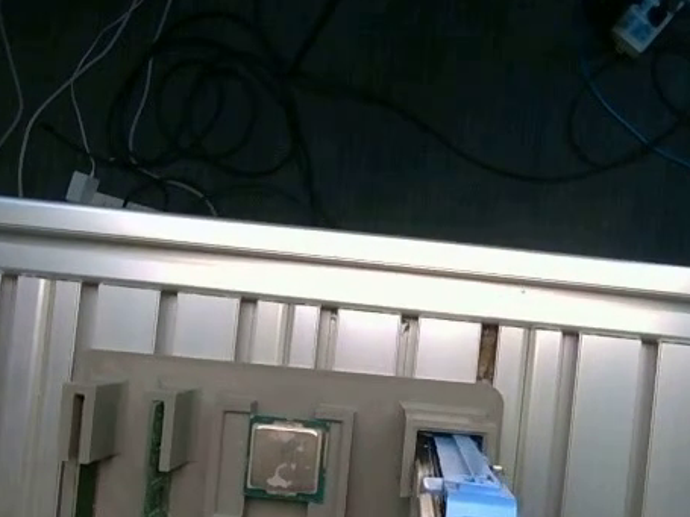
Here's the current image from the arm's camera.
Operator: Please work out how wide the processor chip is.
[A] 2.8 in [B] 1.3 in [C] 5.9 in
Robot: B
